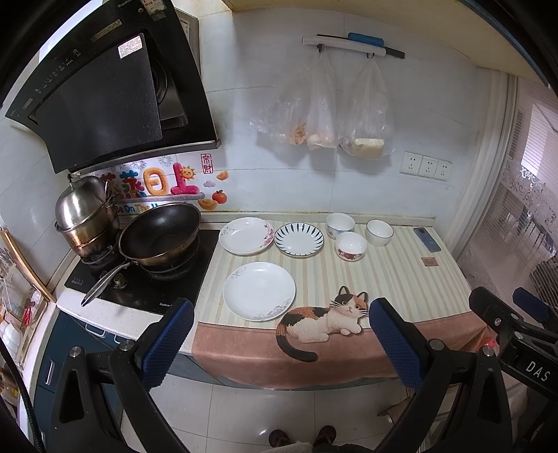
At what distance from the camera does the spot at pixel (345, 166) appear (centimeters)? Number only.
71.4
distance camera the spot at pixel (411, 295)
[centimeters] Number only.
58.1
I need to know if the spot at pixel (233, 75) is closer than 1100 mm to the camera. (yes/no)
Yes
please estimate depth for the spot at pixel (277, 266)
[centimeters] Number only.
65.8
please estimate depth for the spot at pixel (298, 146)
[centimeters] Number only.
67.5
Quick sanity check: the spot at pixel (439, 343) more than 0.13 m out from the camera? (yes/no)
No
